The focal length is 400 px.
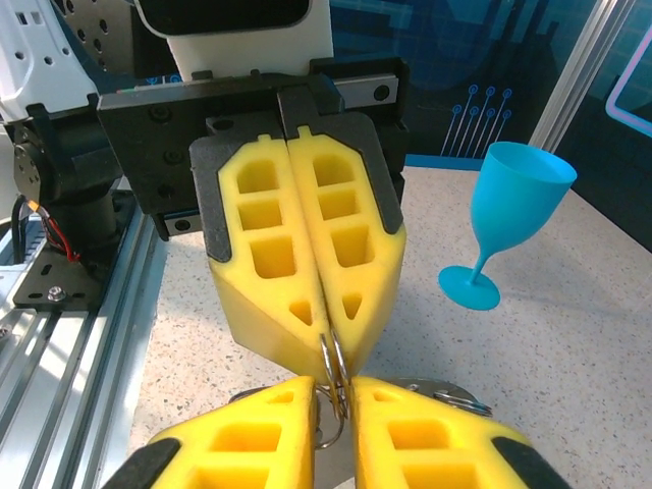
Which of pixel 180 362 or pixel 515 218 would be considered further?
pixel 515 218

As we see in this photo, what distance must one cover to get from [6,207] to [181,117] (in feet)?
1.580

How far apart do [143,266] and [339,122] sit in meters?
0.367

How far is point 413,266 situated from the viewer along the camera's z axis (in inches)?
19.27

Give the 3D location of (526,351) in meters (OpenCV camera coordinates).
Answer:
(0.203, 0.106, 0.406)

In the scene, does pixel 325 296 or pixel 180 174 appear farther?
pixel 180 174

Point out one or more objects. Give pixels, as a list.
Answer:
- keyring [334,372]

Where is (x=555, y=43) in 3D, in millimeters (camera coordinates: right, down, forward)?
(410, -369, 708)

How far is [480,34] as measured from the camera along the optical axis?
673 millimetres

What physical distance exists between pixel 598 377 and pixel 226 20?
0.455 meters

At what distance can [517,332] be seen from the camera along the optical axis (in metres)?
0.427

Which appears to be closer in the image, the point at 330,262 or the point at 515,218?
the point at 330,262

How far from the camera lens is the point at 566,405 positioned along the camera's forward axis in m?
0.361

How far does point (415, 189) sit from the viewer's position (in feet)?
2.145

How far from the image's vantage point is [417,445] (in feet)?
0.236

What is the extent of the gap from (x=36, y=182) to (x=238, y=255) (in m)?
0.330

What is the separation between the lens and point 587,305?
0.484 m

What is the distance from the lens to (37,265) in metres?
0.382
